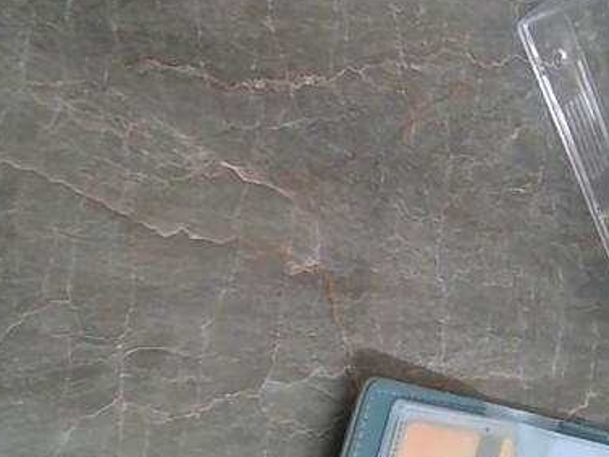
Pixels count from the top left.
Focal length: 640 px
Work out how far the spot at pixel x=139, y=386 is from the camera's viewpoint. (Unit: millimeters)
165 mm

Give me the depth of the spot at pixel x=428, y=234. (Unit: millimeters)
213 mm

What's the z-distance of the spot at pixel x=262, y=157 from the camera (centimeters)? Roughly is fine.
18 cm

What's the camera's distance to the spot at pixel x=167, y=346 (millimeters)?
169 mm

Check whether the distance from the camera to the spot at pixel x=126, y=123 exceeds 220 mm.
no

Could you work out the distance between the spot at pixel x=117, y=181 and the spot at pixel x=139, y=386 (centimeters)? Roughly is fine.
5 cm

